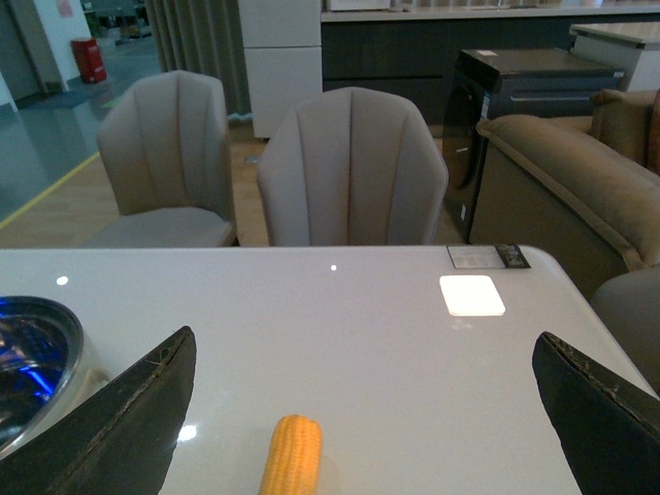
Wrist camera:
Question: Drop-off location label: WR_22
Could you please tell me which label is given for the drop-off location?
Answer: The drop-off location label is WR_22.

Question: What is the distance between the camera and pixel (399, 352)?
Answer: 57.0 cm

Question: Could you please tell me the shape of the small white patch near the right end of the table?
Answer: Square with rounded corners

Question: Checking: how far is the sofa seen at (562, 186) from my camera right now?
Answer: 122.0 cm

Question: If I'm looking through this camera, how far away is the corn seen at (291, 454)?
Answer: 37.8 cm

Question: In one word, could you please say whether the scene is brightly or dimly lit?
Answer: Brightly

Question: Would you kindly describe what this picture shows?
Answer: A pale table holds a yellow-orange corn-like object and a round, dark-interior container, with grey chairs, a brown sofa and cabinets behind it and two dark gripper fingers at the sides.

